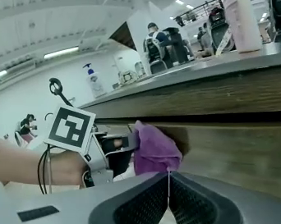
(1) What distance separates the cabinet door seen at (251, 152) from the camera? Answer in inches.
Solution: About 5.7 inches
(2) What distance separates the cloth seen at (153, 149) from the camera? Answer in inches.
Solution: About 9.3 inches
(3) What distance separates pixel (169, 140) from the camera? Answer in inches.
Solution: About 9.3 inches
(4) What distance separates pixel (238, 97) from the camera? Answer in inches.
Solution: About 5.0 inches
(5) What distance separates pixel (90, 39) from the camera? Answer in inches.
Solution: About 155.7 inches
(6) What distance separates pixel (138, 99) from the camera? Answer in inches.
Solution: About 10.8 inches
